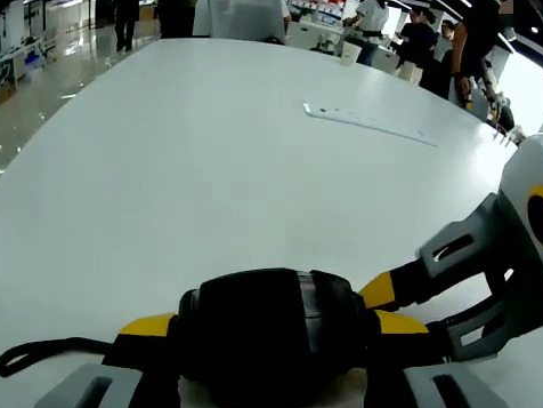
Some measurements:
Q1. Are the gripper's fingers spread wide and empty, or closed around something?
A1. They are closed around a black object.

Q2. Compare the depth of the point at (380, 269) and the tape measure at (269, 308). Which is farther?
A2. The point at (380, 269)

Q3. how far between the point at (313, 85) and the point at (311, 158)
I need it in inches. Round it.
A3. About 12 in

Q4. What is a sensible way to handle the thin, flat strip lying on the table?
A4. Lift it gently by an edge.

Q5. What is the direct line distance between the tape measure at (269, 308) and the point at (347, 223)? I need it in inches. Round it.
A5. About 7 in

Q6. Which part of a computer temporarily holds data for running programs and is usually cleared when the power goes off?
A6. RAM

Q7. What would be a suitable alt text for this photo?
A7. Robotic fingers with yellow-and-black tips work at a white table while people stand in the background.

